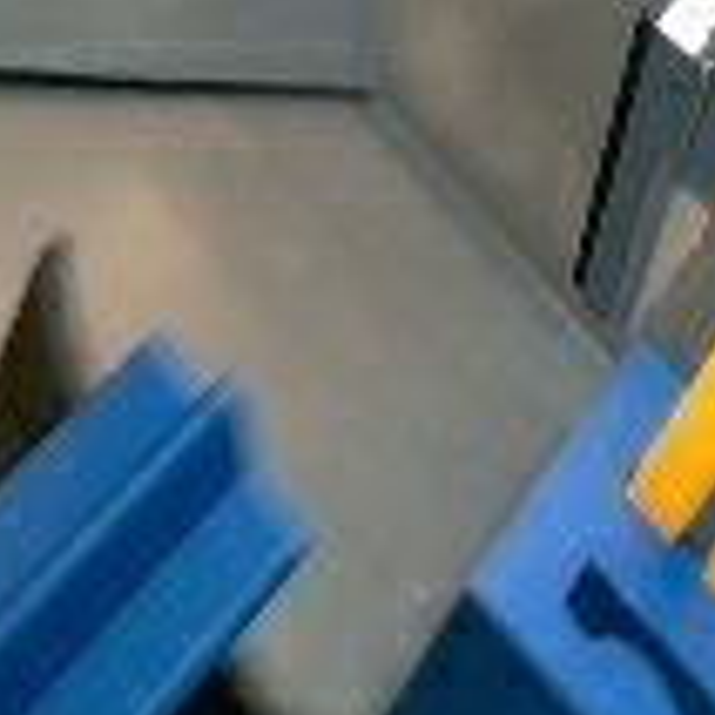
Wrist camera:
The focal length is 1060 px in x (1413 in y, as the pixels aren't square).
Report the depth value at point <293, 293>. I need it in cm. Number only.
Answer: 43.7
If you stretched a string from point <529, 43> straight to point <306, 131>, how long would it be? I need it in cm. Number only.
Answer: 14.7
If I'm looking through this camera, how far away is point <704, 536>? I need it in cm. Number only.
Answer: 37.9
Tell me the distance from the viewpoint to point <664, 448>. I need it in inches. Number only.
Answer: 14.4
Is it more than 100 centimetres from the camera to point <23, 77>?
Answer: No.
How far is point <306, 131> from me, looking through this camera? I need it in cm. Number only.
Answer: 54.9
